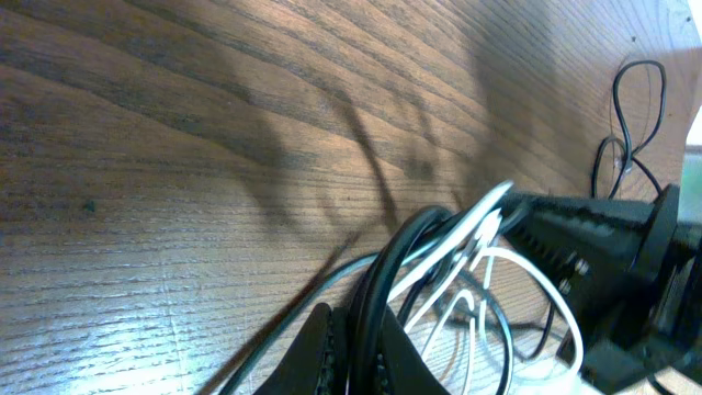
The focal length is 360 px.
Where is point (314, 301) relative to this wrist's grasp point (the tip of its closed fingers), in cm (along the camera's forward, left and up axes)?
(6.4, 1.7, -1.2)

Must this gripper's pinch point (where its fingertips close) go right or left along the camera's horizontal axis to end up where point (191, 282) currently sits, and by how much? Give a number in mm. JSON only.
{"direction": "left", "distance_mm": 55}

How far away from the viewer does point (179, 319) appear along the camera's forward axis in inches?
4.76

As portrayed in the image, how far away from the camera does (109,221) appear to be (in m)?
0.104

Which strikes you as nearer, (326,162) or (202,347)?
(202,347)

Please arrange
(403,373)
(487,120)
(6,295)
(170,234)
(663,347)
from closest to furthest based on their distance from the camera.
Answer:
(403,373) → (6,295) → (170,234) → (663,347) → (487,120)

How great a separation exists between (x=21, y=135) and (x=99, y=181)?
0.78 inches

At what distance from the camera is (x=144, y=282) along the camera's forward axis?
0.369ft

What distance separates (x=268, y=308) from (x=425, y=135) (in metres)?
0.120

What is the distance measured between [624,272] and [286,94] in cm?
16.6

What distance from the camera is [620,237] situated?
0.545 ft

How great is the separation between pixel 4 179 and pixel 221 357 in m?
0.087

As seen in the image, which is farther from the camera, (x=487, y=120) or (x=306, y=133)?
(x=487, y=120)

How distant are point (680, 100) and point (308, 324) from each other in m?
0.921

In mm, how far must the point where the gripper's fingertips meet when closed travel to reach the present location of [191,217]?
65

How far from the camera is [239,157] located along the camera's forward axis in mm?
128

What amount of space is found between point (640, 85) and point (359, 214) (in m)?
0.527

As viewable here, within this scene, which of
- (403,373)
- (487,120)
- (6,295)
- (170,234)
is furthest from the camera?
(487,120)

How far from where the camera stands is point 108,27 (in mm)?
99

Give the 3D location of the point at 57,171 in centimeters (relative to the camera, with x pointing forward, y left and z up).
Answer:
(9.5, 8.0, 0.7)

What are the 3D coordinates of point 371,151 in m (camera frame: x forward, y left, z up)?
(0.170, -0.008, 0.022)

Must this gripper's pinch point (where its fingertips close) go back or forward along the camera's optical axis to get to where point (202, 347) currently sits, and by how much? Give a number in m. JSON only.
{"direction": "forward", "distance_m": 0.032}

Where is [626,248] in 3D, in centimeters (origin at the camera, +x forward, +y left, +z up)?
(16.2, -12.5, -2.3)

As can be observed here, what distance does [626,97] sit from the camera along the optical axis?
1.477ft

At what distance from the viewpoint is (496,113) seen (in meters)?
0.243

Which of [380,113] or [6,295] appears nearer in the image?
[6,295]

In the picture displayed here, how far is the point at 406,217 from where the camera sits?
0.636ft
